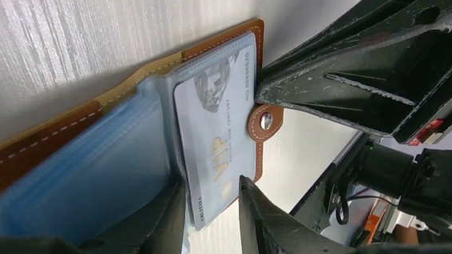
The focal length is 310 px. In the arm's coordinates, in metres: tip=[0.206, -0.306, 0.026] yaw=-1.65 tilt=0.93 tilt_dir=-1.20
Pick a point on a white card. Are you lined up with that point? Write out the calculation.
White card: at (214, 100)
Where the gripper would land if it went straight down: (200, 180)
Error right in the image ≈ 0.010 m
Error up in the image ≈ 0.039 m
Image right, in the arm's axes = (cos(yaw), sin(yaw)) = (cos(-1.65), sin(-1.65)) = (-0.079, -0.997)
Image up, in the arm's axes = (-sin(yaw), cos(yaw)) = (0.997, -0.079)
Move = error right · image right + error up · image up = 0.010 · (-0.079, -0.997) + 0.039 · (0.997, -0.079) = (0.038, -0.013) m
Goal = tip + move = (0.206, -0.306) + (0.038, -0.013) = (0.244, -0.319) m
Length of the move = √(0.038² + (-0.013)²) = 0.040 m
Lined up (within 0.02 m)? 0.040 ≥ 0.02, so no
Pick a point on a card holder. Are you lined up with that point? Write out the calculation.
Card holder: at (109, 172)
Where the gripper would land if it went straight down: (200, 180)
Error right in the image ≈ -0.046 m
Error up in the image ≈ 0.029 m
Image right, in the arm's axes = (cos(yaw), sin(yaw)) = (cos(-1.65), sin(-1.65)) = (-0.079, -0.997)
Image up, in the arm's axes = (-sin(yaw), cos(yaw)) = (0.997, -0.079)
Move = error right · image right + error up · image up = -0.046 · (-0.079, -0.997) + 0.029 · (0.997, -0.079) = (0.033, 0.044) m
Goal = tip + move = (0.206, -0.306) + (0.033, 0.044) = (0.239, -0.262) m
Length of the move = √(0.033² + 0.044²) = 0.055 m
Lined up (within 0.02 m)? 0.055 ≥ 0.02, so no
